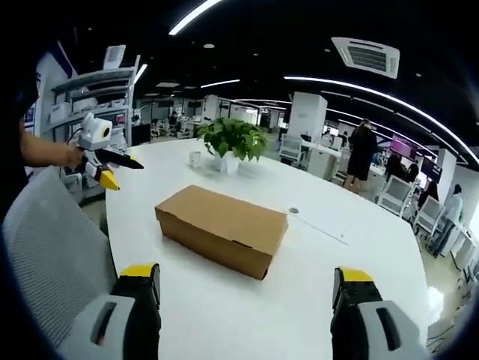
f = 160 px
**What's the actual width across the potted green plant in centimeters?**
Roughly 15.9 cm.

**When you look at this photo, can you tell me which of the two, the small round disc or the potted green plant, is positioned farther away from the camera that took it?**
The potted green plant.

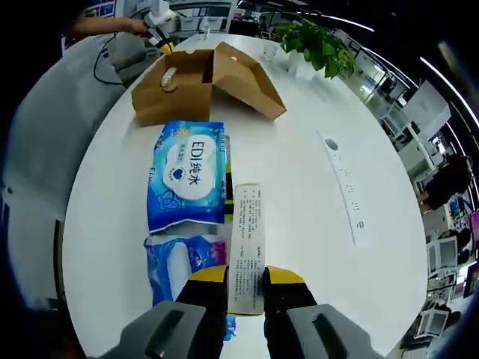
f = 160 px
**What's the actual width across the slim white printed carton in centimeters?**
Roughly 2.6 cm.

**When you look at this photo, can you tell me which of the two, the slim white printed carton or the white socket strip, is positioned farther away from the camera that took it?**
The white socket strip.

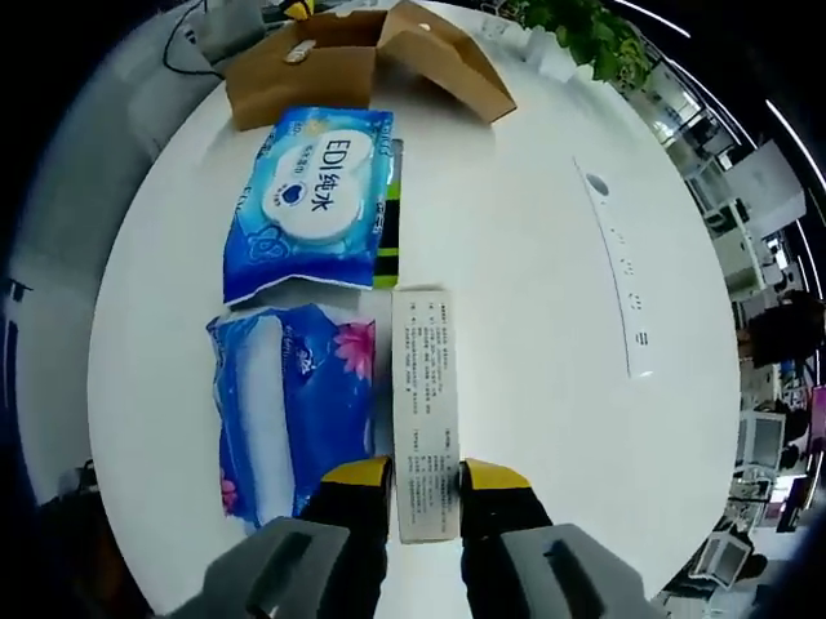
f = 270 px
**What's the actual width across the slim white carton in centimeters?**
Roughly 2.7 cm.

